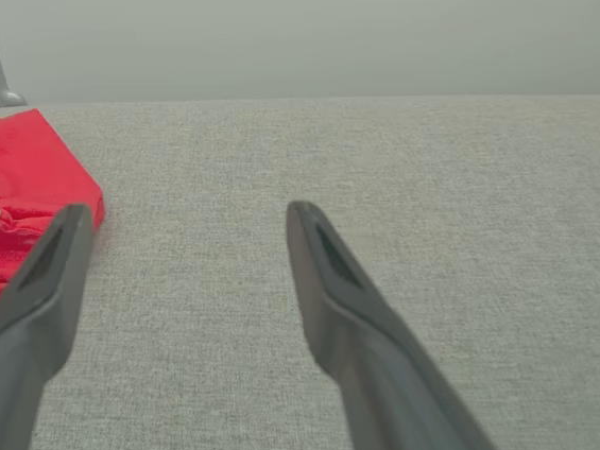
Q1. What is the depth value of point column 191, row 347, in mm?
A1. 252

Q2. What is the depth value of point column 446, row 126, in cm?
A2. 42.9

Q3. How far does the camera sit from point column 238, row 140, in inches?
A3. 15.3

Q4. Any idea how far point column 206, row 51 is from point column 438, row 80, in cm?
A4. 29.1

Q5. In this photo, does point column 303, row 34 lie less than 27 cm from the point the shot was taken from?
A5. Nope

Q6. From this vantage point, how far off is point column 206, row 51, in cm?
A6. 64.3

